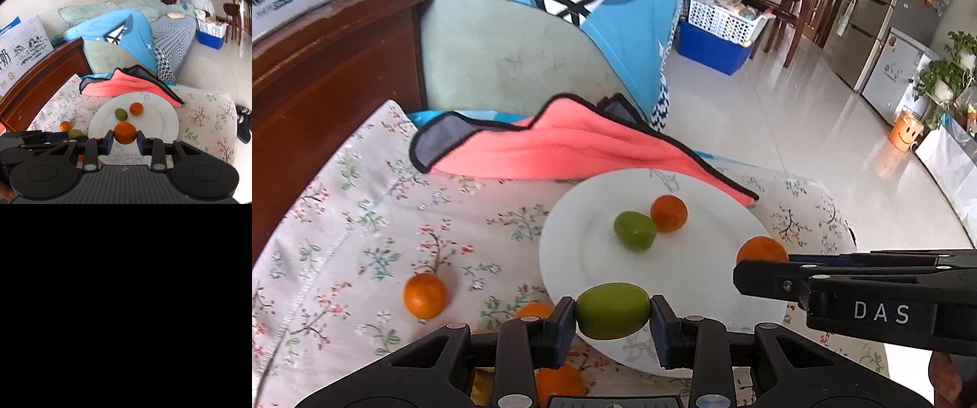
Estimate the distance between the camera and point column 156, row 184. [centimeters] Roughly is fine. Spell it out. Four centimetres
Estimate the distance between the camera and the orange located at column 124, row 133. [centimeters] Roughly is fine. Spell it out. Thirteen centimetres
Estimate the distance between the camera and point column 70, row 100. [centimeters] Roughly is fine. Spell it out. Forty-one centimetres
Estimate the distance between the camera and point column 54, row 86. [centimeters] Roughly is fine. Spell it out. Forty centimetres
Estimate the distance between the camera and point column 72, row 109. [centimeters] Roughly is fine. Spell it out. Thirty-seven centimetres
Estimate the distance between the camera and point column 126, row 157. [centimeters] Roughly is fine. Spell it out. Twenty-one centimetres
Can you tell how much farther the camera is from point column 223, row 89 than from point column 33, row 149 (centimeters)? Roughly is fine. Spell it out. Fifty-four centimetres
